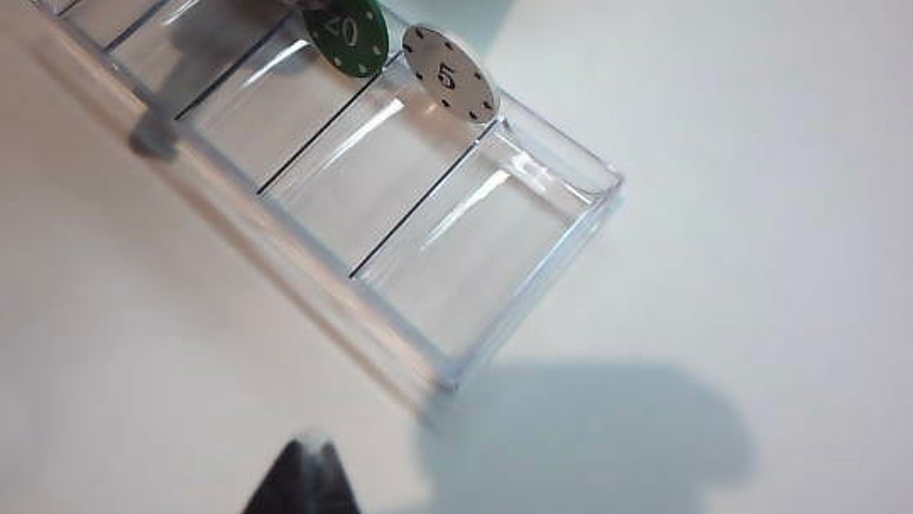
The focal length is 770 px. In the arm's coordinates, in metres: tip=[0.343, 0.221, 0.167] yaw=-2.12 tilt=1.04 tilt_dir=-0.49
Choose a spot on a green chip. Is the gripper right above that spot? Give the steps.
Green chip: at (347, 32)
Going straight down, the gripper lands at: (394, 504)
Error right in the image ~ -0.016 m
Error up in the image ~ 0.139 m
Image right, in the arm's axes = (cos(yaw), sin(yaw)) = (cos(-2.12), sin(-2.12)) = (-0.522, -0.853)
Image up, in the arm's axes = (-sin(yaw), cos(yaw)) = (0.853, -0.522)
Move = error right * image right + error up * image up = -0.016 * (-0.522, -0.853) + 0.139 * (0.853, -0.522) = (0.127, -0.059) m
Target = tip + move = (0.343, 0.221) + (0.127, -0.059) = (0.470, 0.162) m
Distance to move = sqrt(0.127**2 + (-0.059)**2) = 0.140 m
Lined up (within 0.02 m)? 0.140 >= 0.02, so no
